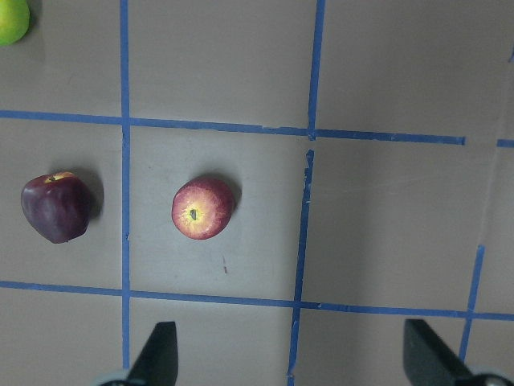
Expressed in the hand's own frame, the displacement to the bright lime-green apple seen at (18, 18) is 9.8 inches left, 8.2 inches up and 8.9 inches forward.
